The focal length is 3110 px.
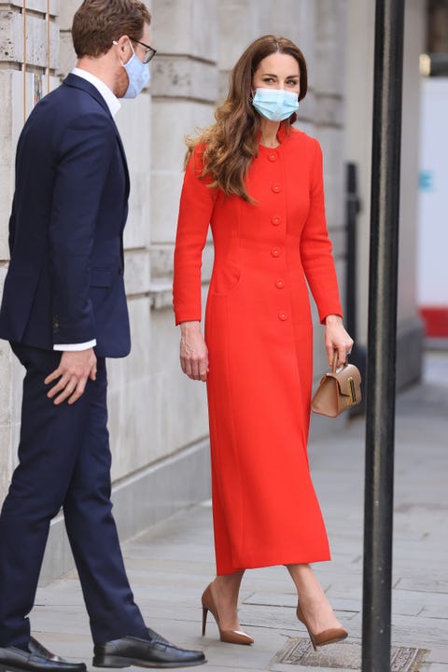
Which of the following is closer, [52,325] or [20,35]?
[52,325]

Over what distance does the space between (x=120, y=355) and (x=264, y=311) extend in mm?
999

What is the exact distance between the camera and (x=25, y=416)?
8.72 metres

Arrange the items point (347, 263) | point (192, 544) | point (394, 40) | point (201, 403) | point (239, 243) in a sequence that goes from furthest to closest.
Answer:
point (347, 263) → point (201, 403) → point (192, 544) → point (239, 243) → point (394, 40)

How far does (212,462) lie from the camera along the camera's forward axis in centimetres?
1003

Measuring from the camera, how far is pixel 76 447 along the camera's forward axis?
28.5ft

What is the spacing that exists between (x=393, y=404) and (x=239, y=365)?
5.76 feet

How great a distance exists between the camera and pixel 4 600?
8.70m

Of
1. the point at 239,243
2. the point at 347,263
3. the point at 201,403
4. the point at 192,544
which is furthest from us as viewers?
the point at 347,263

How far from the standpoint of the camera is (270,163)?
972 cm

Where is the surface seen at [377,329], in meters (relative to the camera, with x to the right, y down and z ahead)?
(0.39, -0.02, 7.98)

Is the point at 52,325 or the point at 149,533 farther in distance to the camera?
the point at 149,533

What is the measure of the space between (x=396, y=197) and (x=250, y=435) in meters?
1.92

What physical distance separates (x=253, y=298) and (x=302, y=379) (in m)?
0.36

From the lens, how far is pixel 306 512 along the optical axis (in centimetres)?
970

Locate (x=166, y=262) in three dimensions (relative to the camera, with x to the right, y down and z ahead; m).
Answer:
(-0.28, -0.36, 15.30)

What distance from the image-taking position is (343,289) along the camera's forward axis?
2352 cm

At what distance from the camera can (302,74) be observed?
385 inches

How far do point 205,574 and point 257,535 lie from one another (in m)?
2.88

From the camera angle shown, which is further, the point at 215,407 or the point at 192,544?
the point at 192,544

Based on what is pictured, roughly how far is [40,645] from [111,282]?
1082 millimetres

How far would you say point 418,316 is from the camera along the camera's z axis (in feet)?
100

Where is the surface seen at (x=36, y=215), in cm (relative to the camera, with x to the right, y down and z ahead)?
(-51, -33, 848)
